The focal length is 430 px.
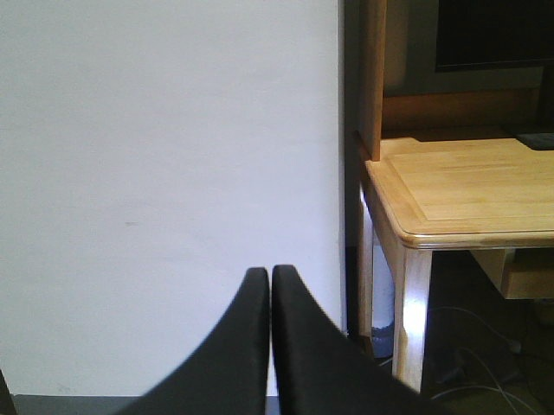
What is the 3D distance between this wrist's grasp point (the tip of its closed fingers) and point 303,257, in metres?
0.72

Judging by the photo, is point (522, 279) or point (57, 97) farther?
point (57, 97)

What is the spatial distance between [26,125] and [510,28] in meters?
0.95

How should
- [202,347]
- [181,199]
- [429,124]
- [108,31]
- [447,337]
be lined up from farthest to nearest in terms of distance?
[447,337] → [429,124] → [181,199] → [108,31] → [202,347]

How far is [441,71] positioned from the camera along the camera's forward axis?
0.88m

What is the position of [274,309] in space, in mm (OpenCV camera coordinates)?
(1, 28, 100)

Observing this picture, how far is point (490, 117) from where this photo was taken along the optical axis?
99.1 cm

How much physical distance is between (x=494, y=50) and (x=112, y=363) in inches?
43.46

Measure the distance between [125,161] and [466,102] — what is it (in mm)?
757

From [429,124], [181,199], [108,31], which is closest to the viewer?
[108,31]

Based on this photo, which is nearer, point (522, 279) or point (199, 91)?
point (522, 279)

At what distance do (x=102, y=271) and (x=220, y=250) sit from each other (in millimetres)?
312

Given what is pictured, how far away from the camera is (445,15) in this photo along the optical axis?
83.5cm

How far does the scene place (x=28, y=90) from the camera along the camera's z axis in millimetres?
810

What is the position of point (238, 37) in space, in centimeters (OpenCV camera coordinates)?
(-5.3, -26.7, 75.7)

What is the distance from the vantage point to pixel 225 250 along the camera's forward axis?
822 mm

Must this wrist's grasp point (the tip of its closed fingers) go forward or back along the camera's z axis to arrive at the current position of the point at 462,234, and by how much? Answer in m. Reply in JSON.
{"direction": "forward", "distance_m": 0.431}

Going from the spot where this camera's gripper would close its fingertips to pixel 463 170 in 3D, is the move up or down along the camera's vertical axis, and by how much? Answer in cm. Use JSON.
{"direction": "up", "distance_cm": 6.2}

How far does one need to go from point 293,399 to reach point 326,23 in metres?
0.75

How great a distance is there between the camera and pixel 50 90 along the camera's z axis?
2.651 feet

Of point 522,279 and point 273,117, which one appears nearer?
point 522,279

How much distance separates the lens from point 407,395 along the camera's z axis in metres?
0.06

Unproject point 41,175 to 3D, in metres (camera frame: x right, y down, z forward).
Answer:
(-0.458, -0.029, 0.874)

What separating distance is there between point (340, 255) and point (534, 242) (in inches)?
13.99

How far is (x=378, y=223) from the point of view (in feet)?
2.32

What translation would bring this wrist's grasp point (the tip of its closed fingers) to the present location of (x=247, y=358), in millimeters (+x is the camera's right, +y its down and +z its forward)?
(-4, -1, -46)

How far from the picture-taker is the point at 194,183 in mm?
866
